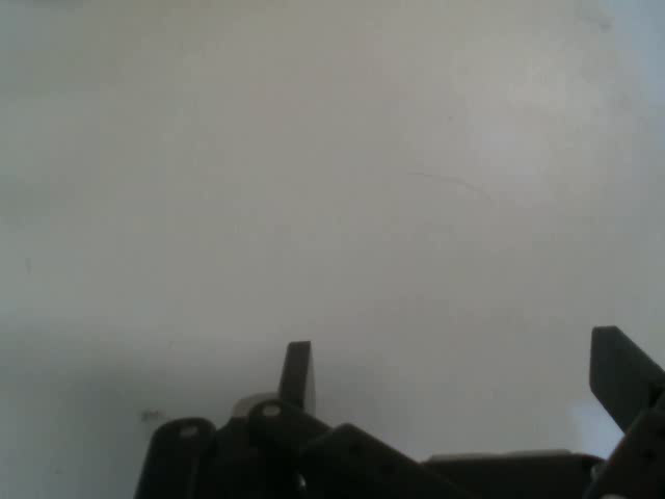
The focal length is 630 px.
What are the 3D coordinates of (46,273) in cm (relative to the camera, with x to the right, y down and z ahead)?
(-15.6, 1.4, 34.6)

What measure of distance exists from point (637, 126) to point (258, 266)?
0.739ft

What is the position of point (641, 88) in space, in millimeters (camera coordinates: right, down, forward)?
(172, -89, 353)

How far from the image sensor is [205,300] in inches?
13.74

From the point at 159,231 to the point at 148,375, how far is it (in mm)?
80

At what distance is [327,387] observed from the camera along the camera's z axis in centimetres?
35.2

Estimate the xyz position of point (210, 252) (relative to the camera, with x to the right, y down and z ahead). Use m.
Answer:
(-0.068, 0.002, 0.348)

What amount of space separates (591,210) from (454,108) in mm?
96

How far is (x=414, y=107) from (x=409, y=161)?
0.030 meters

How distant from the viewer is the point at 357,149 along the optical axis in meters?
0.349

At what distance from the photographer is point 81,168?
34.5cm

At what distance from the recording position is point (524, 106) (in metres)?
0.351

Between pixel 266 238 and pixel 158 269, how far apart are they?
0.062 meters

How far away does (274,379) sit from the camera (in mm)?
352

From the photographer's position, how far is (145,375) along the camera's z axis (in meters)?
0.350

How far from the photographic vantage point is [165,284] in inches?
13.70

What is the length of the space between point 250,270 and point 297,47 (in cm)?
12.6

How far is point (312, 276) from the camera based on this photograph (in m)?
0.350
